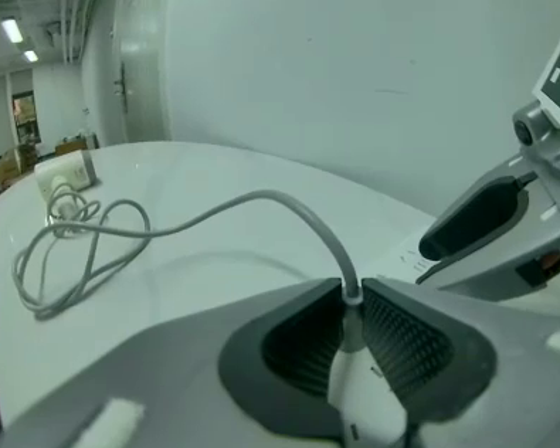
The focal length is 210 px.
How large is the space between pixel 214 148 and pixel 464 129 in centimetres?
56.7

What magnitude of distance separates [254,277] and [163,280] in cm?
8.7

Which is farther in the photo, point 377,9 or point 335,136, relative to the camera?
point 335,136

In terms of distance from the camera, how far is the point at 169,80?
68.7 cm

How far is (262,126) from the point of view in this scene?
47.3cm

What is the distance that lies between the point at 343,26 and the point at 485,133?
0.961ft

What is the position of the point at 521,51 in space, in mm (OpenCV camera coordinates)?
(298, -211, 100)

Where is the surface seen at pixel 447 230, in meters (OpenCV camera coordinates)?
(0.129, 0.012, 0.138)

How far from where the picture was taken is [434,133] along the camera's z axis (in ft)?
0.796

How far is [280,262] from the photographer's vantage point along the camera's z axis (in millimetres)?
221

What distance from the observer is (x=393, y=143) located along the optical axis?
295mm

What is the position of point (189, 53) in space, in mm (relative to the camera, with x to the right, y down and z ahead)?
(-322, -499, 549)

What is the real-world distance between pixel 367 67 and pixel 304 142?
0.196m

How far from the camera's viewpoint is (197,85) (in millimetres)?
580

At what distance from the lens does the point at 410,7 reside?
168 mm

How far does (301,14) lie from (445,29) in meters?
0.265

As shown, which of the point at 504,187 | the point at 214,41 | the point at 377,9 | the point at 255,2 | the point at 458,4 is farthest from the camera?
the point at 214,41

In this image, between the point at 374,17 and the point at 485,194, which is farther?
the point at 374,17

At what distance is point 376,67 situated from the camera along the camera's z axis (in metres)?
0.251

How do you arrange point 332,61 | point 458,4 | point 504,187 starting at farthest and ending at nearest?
1. point 332,61
2. point 458,4
3. point 504,187

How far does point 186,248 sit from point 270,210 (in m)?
0.114

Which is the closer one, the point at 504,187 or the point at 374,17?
the point at 504,187

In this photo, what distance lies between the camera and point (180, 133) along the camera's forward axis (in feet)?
2.511
